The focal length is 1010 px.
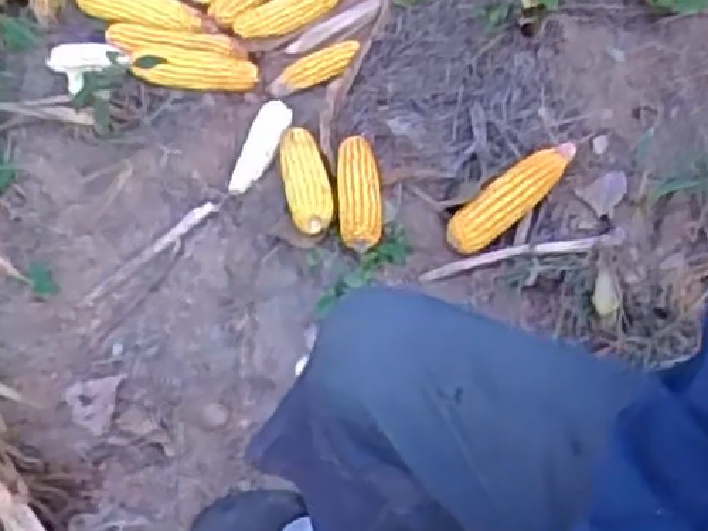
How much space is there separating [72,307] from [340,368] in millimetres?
731

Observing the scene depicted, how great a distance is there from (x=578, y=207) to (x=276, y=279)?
0.379 meters

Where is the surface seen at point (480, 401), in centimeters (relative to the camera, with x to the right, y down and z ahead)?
(7.2, 7.7, 58.0)

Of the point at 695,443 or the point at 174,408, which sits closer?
the point at 695,443

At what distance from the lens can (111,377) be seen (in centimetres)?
119.9

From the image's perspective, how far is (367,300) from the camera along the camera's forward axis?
25.27 inches

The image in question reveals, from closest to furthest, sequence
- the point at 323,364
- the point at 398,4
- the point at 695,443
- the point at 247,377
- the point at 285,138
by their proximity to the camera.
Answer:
the point at 695,443 < the point at 323,364 < the point at 247,377 < the point at 285,138 < the point at 398,4

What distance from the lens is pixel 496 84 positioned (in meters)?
1.359

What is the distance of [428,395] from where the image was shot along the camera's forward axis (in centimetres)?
58.6

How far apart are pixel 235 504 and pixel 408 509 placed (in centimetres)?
44.9

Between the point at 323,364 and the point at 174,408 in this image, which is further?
the point at 174,408

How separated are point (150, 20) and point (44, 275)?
46.3 cm

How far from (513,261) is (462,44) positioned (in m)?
0.381

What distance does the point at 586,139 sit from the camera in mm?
1268

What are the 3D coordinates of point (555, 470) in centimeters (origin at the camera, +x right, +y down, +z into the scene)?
(11.2, 11.4, 56.8)

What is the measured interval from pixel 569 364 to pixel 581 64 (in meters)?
0.827

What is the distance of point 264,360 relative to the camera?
4.009ft

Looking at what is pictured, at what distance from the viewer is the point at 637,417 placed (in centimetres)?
45.2

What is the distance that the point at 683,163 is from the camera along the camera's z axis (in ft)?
3.810

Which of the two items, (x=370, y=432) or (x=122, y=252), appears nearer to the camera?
(x=370, y=432)

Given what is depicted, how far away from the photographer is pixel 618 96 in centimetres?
128.9

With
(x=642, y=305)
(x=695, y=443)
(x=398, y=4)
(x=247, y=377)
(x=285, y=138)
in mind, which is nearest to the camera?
(x=695, y=443)

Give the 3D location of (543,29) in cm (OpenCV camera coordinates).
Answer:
(26.1, -32.6, 138.0)
